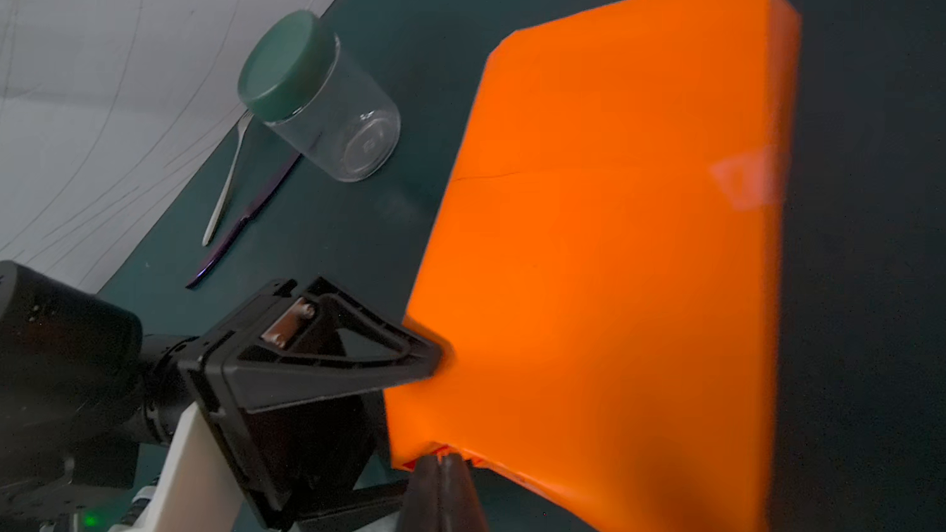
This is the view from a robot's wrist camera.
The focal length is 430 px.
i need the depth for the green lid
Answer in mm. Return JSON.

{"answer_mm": 298}

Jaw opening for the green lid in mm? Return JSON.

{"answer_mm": 79}

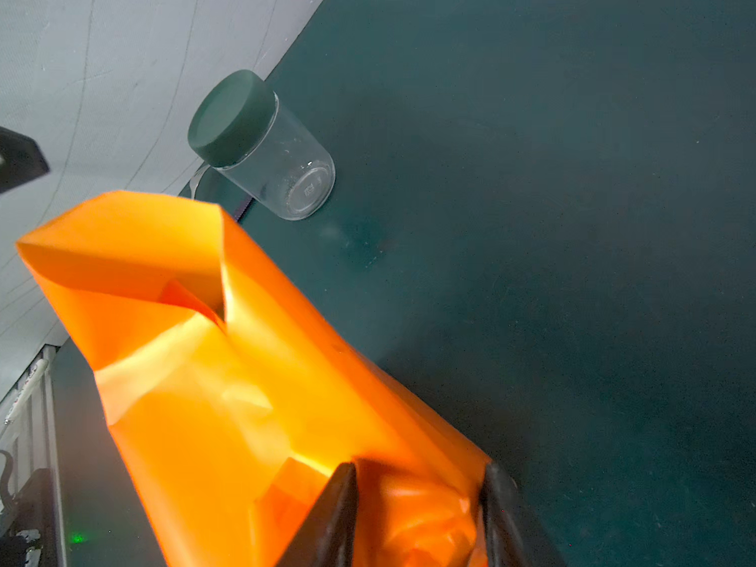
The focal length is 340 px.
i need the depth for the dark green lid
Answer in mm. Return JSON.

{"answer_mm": 276}

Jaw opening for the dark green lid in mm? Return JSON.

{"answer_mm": 81}

